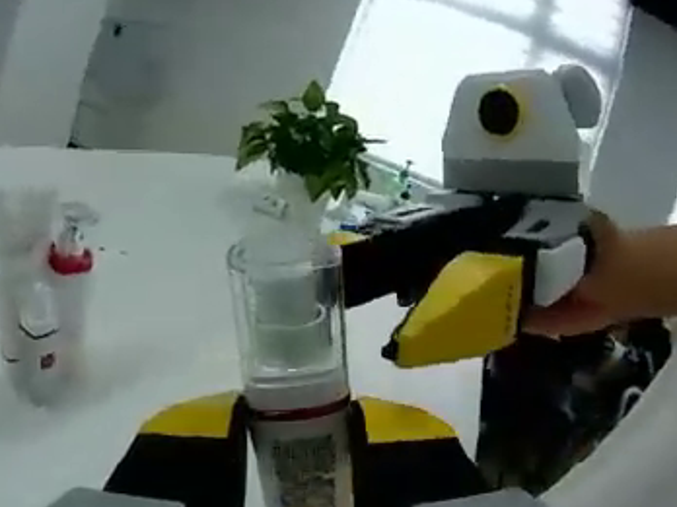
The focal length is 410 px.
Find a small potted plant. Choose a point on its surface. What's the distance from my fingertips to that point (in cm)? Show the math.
Where the fingertips would meet: at (283, 367), depth ≈ 12.4 cm
Small potted plant: at (314, 144), depth ≈ 105.4 cm
Ahead = object depth - fingertip depth = 105.4 - 12.4 = 93.0 cm
Right of the fingertips ≈ 6.2 cm
Down from the fingertips ≈ -21.7 cm
Total distance = √(ahead² + right² + down²) = √(93.0² + 6.2² + (-21.7)²) = 95.7 cm
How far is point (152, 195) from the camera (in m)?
0.95
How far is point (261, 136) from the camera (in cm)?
115.9
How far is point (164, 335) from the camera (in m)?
0.46
